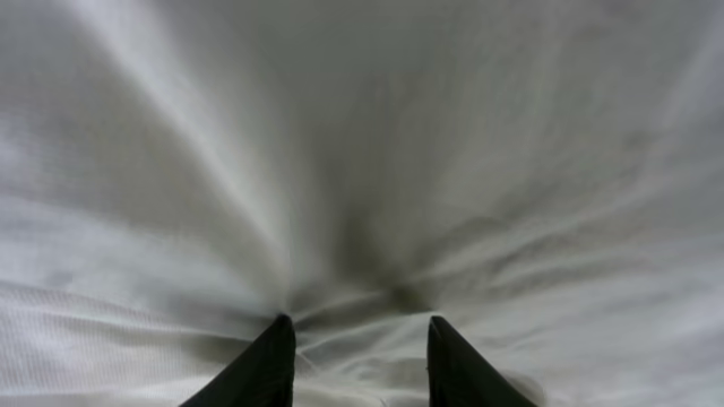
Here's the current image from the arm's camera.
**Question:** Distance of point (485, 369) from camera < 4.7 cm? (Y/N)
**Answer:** N

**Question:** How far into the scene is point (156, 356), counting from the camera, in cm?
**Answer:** approx. 9.9 cm

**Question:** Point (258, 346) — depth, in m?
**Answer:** approx. 0.075 m

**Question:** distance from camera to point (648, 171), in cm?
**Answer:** approx. 7.3 cm

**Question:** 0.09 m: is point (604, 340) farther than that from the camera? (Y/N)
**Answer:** Y

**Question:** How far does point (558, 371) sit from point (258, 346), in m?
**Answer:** approx. 0.147 m

